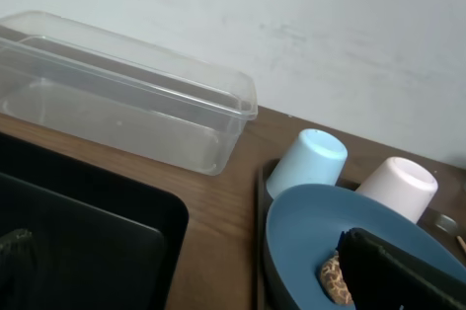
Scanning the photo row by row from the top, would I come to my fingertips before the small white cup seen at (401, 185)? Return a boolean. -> False
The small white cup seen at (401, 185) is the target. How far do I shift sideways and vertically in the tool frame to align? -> Right: 22.7 centimeters and down: 12.8 centimeters
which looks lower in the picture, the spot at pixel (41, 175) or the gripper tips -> The gripper tips
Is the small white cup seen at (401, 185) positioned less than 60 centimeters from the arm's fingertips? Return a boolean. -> True
